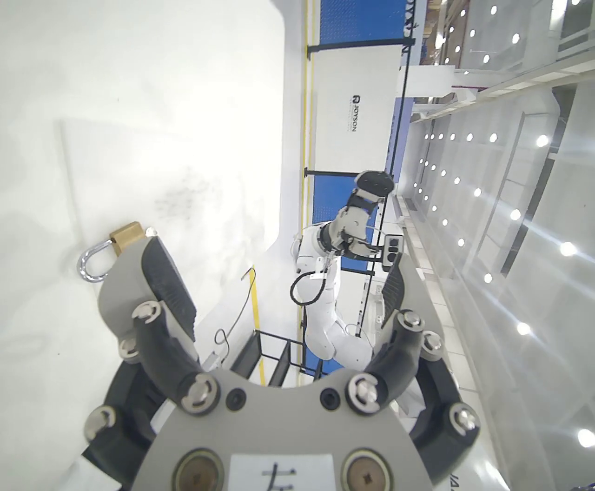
- Checking: how far is the point at <522, 317> from the point at <205, 232>? Answer in centimeters. A rough figure will do. Answer in JSON.
- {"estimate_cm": 617}
- Between the point at <89, 221> and the point at <497, 200>, which is at greater depth? Answer in JSON.
- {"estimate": "point at <497, 200>"}
- depth from camera for the point at <64, 231>
Answer in centimeters. A rough figure will do. Answer in JSON.
- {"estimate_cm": 19}
- What's the distance to the point at <205, 232> from the camera position? Answer in centimeters. A rough figure will do. Answer in JSON.
- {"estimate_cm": 39}
- How much distance separates the camera from the point at <522, 317>? Answer in centimeters. A rough figure will do. Answer in JSON.
- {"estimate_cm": 405}
- hey which is further back, the point at <313, 25> or the point at <104, 381>
Answer in JSON.
- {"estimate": "point at <313, 25>"}
